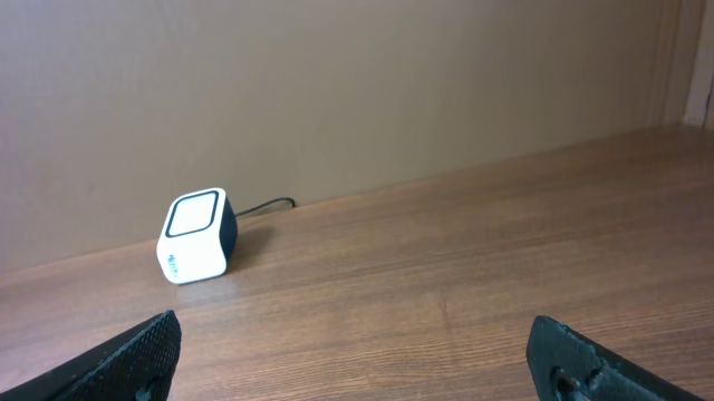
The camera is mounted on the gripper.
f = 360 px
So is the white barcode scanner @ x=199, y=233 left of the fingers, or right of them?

Left

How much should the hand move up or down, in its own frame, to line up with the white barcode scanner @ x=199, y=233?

17.1 centimeters down

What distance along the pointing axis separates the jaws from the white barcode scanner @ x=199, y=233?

34.8 centimeters

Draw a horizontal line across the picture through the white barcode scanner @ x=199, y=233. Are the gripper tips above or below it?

Below

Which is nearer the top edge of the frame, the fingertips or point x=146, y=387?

The fingertips

